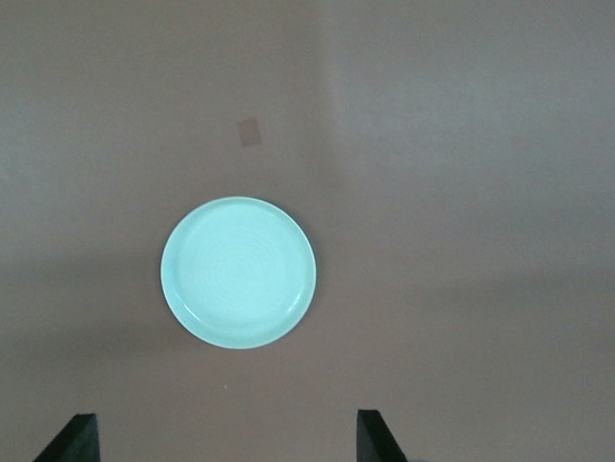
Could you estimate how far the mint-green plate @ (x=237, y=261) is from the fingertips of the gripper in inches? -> 15
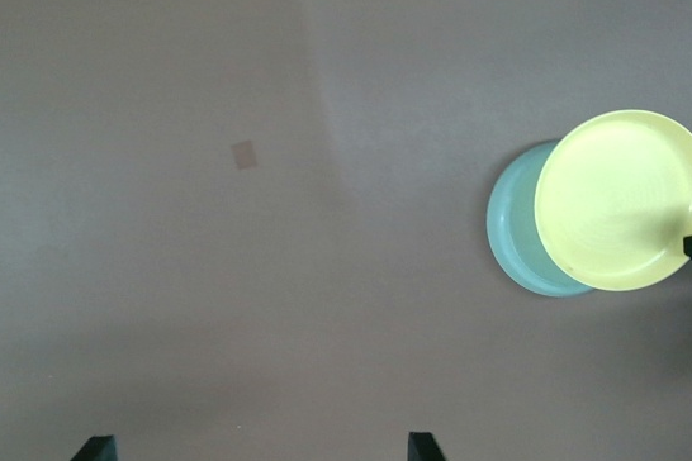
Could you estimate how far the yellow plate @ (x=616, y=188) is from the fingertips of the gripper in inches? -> 18
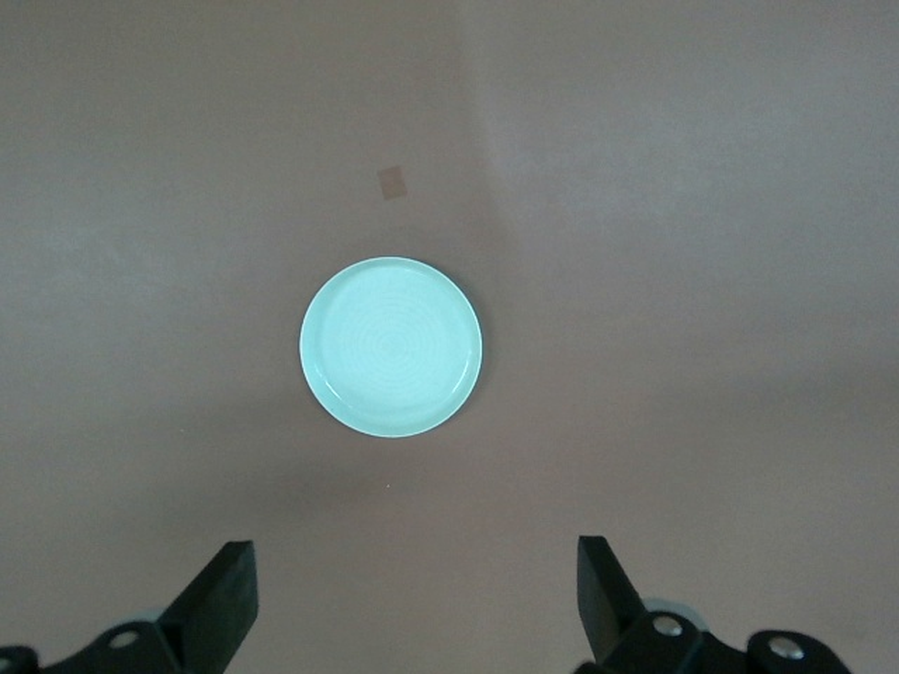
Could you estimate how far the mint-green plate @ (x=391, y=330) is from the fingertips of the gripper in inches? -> 16
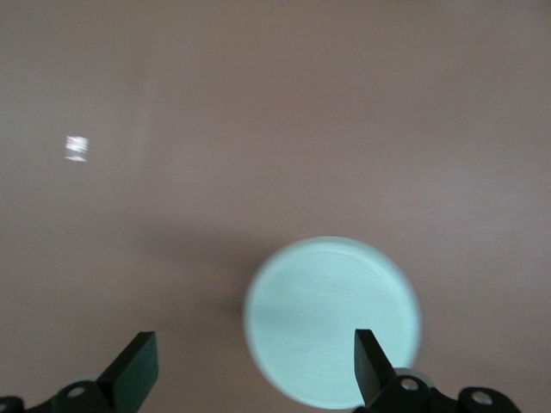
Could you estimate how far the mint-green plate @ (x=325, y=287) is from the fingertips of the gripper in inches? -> 7
